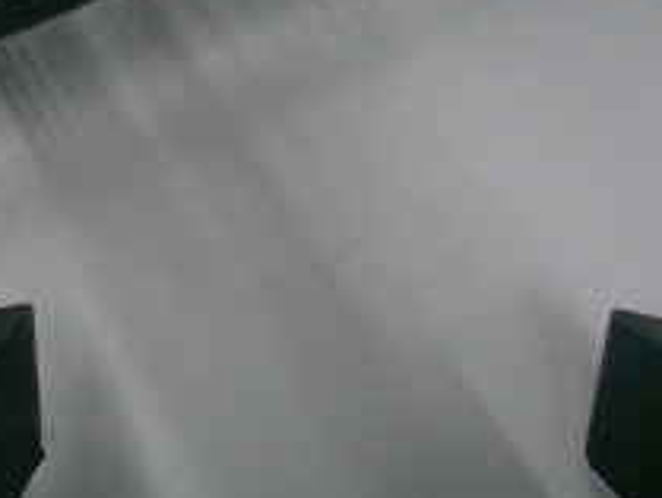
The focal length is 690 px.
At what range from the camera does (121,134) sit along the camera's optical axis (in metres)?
0.131

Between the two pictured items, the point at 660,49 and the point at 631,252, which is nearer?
the point at 631,252

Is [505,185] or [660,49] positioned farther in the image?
[660,49]

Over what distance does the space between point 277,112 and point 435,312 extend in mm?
50

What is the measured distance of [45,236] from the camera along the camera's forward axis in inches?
4.68

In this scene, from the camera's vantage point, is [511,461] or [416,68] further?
[416,68]

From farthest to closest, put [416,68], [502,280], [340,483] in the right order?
[416,68] → [502,280] → [340,483]

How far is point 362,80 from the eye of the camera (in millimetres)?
144

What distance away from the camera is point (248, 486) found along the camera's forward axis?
10.4 cm

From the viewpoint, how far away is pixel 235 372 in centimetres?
11.2

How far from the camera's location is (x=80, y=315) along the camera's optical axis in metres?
0.113

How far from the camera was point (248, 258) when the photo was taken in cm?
12.2

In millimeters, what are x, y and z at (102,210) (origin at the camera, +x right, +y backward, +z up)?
(-42, -123, 7)

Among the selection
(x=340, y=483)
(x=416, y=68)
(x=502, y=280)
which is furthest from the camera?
(x=416, y=68)

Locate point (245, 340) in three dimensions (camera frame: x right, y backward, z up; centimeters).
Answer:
(-1.5, -11.5, -1.6)

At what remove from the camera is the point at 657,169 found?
14.3 centimetres

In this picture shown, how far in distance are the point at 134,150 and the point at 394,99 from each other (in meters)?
0.053

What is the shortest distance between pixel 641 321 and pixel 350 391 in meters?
0.044

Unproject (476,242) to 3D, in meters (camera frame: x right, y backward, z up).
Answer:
(0.026, -0.130, 0.001)

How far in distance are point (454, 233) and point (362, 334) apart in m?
0.027

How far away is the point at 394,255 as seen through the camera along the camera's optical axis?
126 mm

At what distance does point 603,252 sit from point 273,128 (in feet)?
0.214

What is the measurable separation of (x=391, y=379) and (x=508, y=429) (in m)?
0.020
